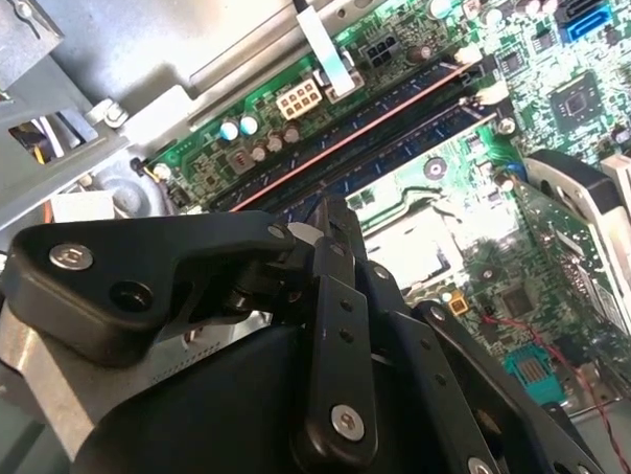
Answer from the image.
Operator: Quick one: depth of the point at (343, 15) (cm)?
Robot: about 18.8 cm
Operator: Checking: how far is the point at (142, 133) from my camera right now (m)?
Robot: about 0.205 m
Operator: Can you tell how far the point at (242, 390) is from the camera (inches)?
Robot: about 2.7 in
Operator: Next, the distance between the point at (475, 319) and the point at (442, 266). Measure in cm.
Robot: about 5.1 cm
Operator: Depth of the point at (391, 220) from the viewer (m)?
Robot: about 0.220 m
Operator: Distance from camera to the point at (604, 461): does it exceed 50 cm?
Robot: nope
